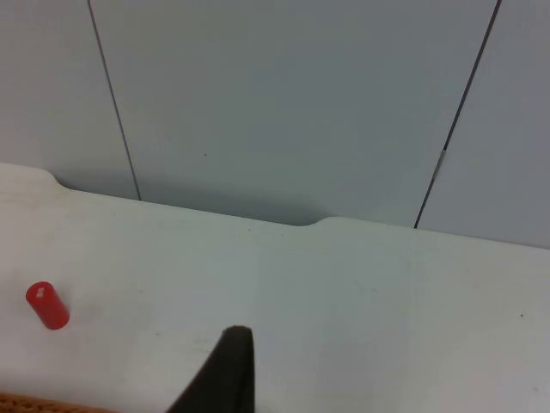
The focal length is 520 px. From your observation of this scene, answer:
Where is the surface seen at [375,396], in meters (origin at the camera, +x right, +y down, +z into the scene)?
(0.111, 0.191, 0.577)

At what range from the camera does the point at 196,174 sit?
73.4 centimetres

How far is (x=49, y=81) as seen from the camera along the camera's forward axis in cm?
65.1

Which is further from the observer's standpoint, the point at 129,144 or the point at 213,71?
the point at 129,144

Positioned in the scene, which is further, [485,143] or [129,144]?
[129,144]

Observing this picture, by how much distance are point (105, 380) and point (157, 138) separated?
12.10 inches

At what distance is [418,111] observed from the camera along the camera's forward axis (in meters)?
0.583

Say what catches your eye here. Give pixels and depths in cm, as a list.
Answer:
- red cylinder (47, 305): 58.6 cm

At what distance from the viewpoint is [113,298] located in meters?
0.651

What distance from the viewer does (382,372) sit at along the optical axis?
59.6 cm

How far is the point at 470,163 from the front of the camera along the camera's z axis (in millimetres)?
629

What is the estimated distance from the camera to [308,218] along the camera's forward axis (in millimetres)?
766

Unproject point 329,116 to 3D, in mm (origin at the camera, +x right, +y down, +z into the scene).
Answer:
(65, -122, 611)

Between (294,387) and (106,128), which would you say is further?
(106,128)

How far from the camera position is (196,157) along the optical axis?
2.321 ft

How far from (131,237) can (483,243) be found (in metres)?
0.484

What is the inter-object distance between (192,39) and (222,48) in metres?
0.033

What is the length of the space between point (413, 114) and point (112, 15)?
1.126 ft
